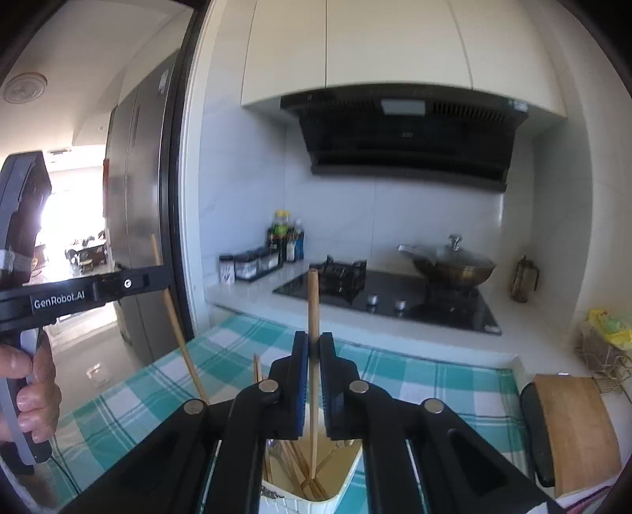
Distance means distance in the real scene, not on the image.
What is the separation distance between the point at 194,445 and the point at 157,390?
0.506 m

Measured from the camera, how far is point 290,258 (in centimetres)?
117.2

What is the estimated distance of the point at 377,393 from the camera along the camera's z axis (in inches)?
2.93

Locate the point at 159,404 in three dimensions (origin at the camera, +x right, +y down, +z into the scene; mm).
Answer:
(-310, 265, 369)

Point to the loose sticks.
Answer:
[292, 463]

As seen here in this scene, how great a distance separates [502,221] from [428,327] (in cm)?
67.2

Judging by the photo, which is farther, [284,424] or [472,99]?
[472,99]

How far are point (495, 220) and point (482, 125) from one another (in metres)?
0.426

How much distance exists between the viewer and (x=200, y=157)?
27.59 inches

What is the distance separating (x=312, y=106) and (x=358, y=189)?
0.453 metres

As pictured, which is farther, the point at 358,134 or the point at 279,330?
the point at 358,134

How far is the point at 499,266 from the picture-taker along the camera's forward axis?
85.2 centimetres

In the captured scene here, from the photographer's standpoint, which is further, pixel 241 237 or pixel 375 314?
pixel 241 237

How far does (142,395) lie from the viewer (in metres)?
0.377

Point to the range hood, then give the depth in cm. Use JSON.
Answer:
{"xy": [407, 135], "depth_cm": 76.5}

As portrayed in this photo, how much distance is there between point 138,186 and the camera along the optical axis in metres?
0.835

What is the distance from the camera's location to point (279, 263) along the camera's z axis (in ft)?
3.621

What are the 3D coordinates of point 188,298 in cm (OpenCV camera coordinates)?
(-44.5, 9.1, 79.6)

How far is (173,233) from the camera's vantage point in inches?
29.08
